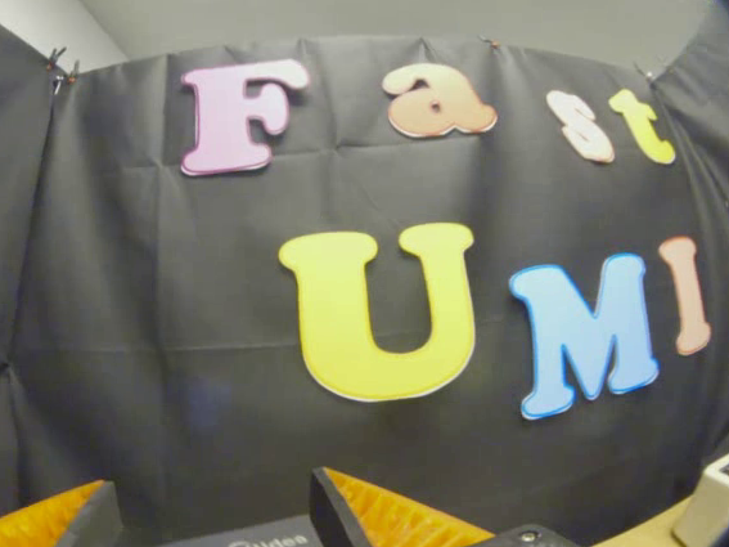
What's the camera's distance to the surface at <478, 76>? -> about 94.6 cm
What's the camera's distance to the surface at <165, 19>? -> about 197.8 cm
What's the camera's distance to the surface at <163, 472>? -> about 53.7 cm
What's the camera's distance to the surface at <221, 219>? -> about 71.2 cm
What's the camera's distance to the surface at <490, 309>? -> about 73.5 cm
What's the camera's distance to the surface at <126, 485>? -> about 50.9 cm
What's the camera's distance to the surface at <500, 451>? -> about 67.1 cm
how far is the surface at <490, 309> from the surface at <163, 472> in real life -> about 64.6 cm
